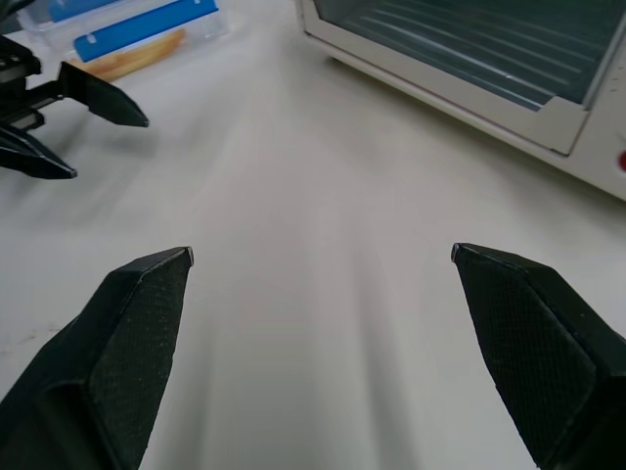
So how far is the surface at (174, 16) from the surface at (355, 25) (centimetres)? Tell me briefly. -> Close to 19.3 cm.
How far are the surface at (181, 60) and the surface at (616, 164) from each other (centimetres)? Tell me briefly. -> About 42.5 cm, straight-line.
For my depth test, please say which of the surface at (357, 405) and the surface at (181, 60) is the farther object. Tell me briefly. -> I think the surface at (181, 60).
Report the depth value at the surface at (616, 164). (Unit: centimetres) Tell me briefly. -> Close to 18.8 cm.
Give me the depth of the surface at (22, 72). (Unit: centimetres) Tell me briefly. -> The depth is 27.3 cm.
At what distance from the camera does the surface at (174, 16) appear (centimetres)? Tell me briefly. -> 39.5 cm or so.
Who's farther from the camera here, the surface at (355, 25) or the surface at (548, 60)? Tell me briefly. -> the surface at (355, 25)
